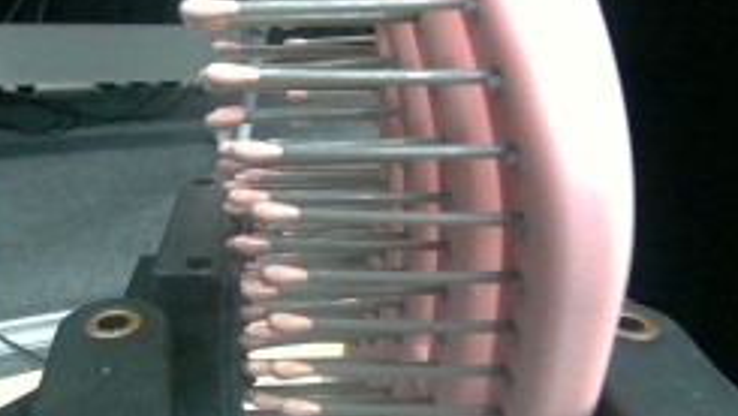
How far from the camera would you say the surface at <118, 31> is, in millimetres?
1473 millimetres
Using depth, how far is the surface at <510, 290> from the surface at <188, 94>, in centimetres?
215.1 centimetres
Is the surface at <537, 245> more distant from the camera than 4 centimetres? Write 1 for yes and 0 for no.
1
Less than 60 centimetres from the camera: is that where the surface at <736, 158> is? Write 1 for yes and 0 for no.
0
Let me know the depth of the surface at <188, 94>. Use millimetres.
2094 millimetres
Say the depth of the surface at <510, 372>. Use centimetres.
6.8 centimetres
